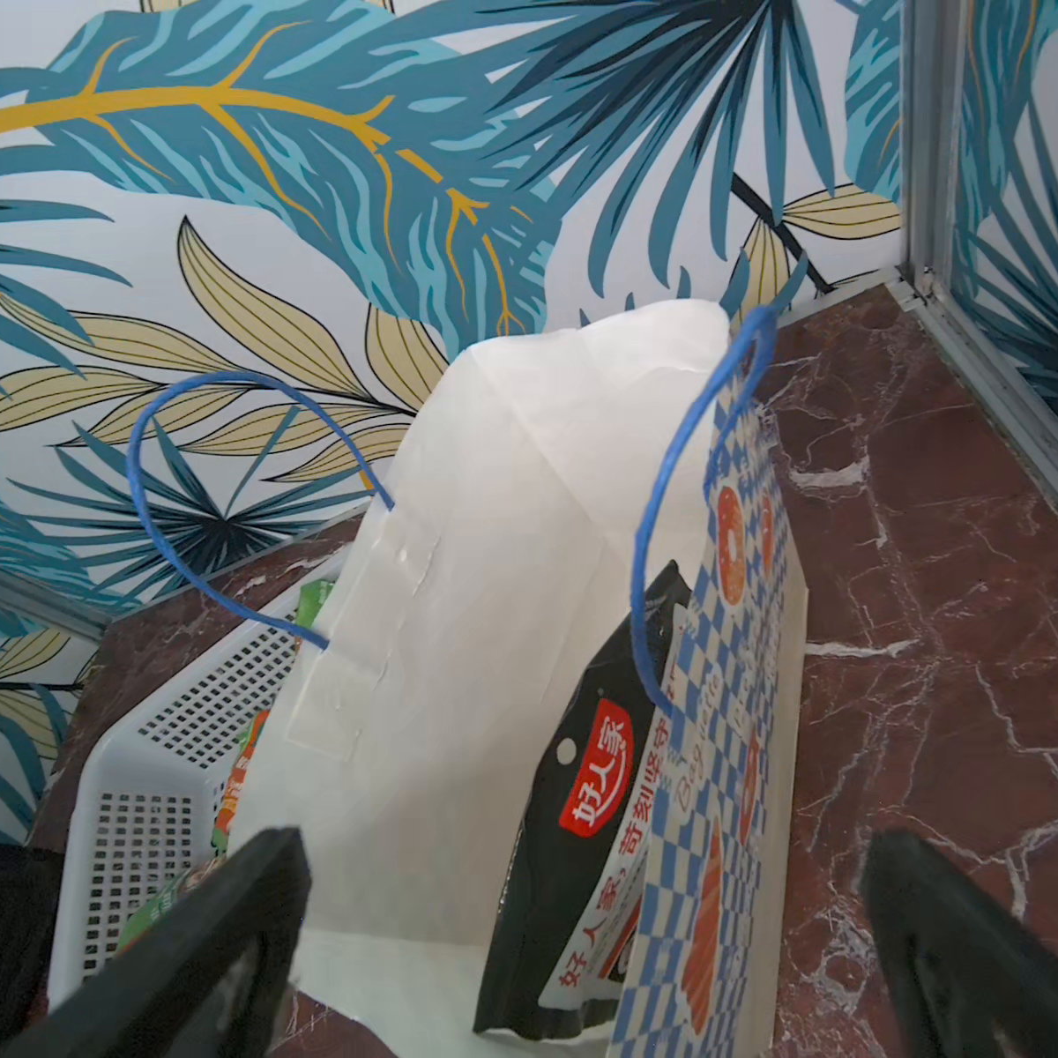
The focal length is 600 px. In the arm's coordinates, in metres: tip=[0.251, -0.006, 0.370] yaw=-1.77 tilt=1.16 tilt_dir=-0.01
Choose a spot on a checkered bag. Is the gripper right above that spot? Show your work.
Checkered bag: pixel (481, 643)
Spot straight below the gripper: (816, 973)
Gap right in the picture ≈ -0.156 m
Gap up in the picture ≈ 0.157 m
Picture right, in the arm's axes = (cos(yaw), sin(yaw)) = (cos(-1.77), sin(-1.77)) = (-0.198, -0.980)
Picture up, in the arm's axes = (-sin(yaw), cos(yaw)) = (0.980, -0.198)
Move = gap right × picture right + gap up × picture up = -0.156 × (-0.198, -0.980) + 0.157 × (0.980, -0.198) = (0.185, 0.122) m
Goal = tip + move = (0.251, -0.006) + (0.185, 0.122) = (0.436, 0.116) m
Distance to move = √(0.185² + 0.122²) = 0.222 m
Lined up (within 0.02 m)? 0.222 ≥ 0.02, so no
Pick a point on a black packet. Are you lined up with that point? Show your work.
Black packet: pixel (594, 796)
Spot straight below the gripper: (816, 973)
Gap right in the picture ≈ -0.051 m
Gap up in the picture ≈ 0.044 m
Picture right, in the arm's axes = (cos(yaw), sin(yaw)) = (cos(-1.77), sin(-1.77)) = (-0.198, -0.980)
Picture up, in the arm's axes = (-sin(yaw), cos(yaw)) = (0.980, -0.198)
Move = gap right × picture right + gap up × picture up = -0.051 × (-0.198, -0.980) + 0.044 × (0.980, -0.198) = (0.053, 0.041) m
Goal = tip + move = (0.251, -0.006) + (0.053, 0.041) = (0.304, 0.035) m
Distance to move = √(0.053² + 0.041²) = 0.067 m
Lined up (within 0.02 m)? 0.067 ≥ 0.02, so no
